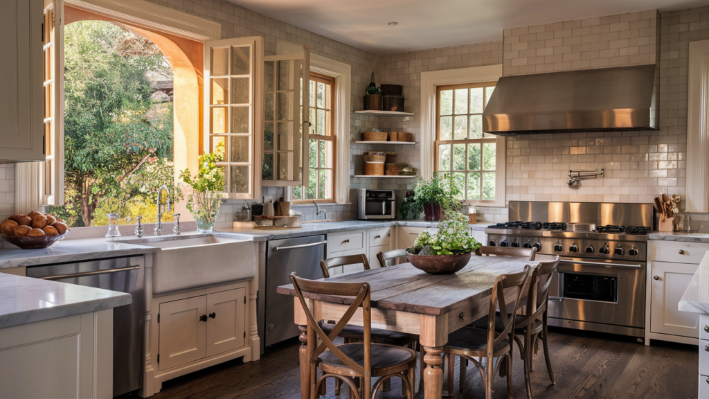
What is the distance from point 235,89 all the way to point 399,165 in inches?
101

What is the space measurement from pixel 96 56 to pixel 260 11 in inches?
172

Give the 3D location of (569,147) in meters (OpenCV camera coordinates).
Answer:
(2.21, -0.54, 5.71)

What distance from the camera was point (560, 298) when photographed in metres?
5.11

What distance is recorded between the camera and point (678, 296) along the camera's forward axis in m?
4.68

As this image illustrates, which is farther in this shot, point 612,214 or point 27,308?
point 612,214

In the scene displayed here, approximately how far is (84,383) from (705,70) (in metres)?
5.54

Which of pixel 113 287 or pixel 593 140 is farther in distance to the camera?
pixel 593 140

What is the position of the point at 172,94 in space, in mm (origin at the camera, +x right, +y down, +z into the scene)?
(-2912, -1674, 8891)

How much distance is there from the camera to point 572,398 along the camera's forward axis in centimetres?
351

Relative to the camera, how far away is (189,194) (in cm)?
480

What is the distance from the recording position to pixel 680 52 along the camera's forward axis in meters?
5.23

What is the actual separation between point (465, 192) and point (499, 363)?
3.36 meters

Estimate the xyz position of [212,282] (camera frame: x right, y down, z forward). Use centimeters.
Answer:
(-99, 58, 390)

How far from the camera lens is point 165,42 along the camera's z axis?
4758 mm

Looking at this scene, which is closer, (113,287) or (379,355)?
(379,355)

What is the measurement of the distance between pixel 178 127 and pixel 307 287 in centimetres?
295

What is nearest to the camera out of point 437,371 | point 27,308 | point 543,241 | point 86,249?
point 27,308

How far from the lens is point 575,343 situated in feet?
15.8

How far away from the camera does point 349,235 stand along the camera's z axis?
543 centimetres

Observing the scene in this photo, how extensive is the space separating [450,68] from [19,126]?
510cm

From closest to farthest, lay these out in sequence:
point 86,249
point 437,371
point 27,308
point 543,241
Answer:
point 27,308 → point 437,371 → point 86,249 → point 543,241

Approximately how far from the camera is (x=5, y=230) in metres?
3.20
